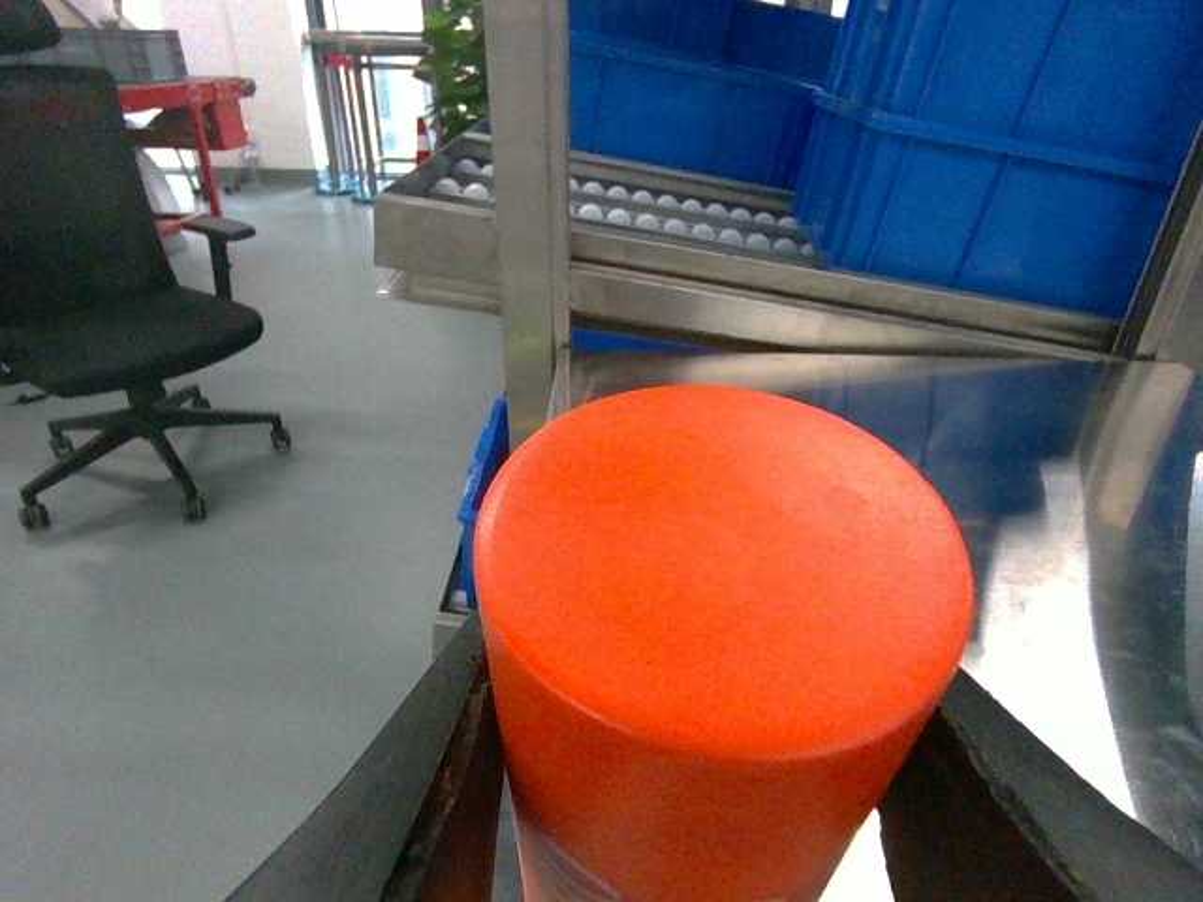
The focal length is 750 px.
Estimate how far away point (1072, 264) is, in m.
0.782
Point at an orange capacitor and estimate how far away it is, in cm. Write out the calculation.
Location: (724, 583)
Edges: (487, 643), (965, 643)
Span in pixels = 965 - 487 = 478 px
True span ~ 4.2 cm
Depth = focal length * true span / span in pixels = 750 * 4.2 / 478 = 6.6 cm
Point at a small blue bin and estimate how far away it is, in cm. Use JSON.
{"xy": [690, 98], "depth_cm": 112.9}
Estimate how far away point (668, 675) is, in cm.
6.0
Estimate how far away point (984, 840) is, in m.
0.068
